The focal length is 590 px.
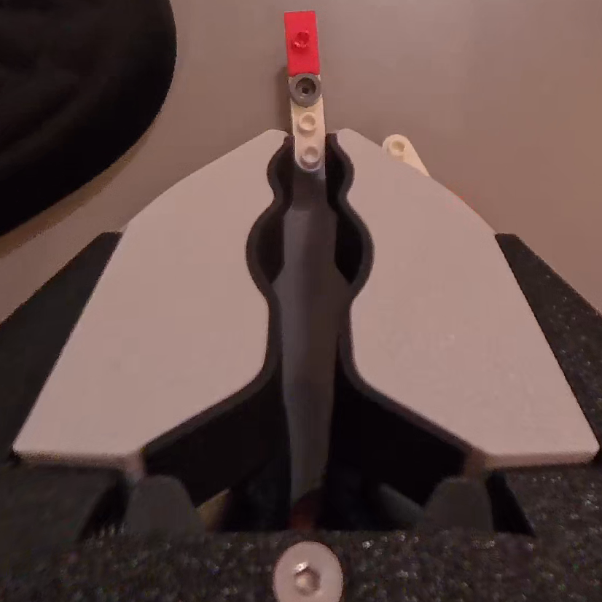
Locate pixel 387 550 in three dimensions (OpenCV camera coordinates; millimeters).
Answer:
(8, 21, 58)

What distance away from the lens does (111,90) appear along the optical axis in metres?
0.14

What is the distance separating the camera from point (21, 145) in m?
0.14

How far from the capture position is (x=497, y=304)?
0.08 meters

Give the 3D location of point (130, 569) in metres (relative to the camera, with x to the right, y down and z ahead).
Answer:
(-0.015, 0.022, 0.057)

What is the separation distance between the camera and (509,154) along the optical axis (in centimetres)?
14.9

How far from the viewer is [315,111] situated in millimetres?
137

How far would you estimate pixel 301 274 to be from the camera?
150mm

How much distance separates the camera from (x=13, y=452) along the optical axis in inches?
2.74

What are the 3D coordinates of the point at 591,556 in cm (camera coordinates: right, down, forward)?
(2.7, 2.2, 6.1)

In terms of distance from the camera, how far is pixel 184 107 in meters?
0.15

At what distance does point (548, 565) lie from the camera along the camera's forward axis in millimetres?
56
